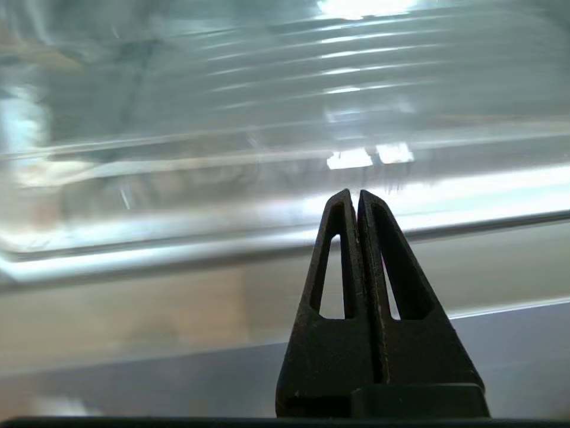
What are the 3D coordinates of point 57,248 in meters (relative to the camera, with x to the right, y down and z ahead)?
(-0.142, 0.022, 0.255)

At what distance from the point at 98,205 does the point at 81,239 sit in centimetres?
2.4

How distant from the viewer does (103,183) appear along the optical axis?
0.817 ft

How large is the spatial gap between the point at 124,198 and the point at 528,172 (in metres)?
0.257

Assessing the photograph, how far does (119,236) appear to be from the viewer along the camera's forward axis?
251mm

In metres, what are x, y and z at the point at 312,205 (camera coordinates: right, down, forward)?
(0.017, -0.005, 0.228)

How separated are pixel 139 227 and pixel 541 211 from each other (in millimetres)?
259

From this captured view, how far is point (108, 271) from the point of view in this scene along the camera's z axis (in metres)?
0.247

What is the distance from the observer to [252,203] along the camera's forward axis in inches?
9.53

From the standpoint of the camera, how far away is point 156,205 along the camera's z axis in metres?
0.247

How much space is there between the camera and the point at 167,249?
0.248 meters

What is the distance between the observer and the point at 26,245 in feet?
0.846

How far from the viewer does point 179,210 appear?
247 mm

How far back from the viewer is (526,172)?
23.1 cm

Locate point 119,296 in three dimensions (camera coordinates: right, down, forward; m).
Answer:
(-0.101, 0.051, 0.246)

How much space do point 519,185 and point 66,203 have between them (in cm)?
28.8
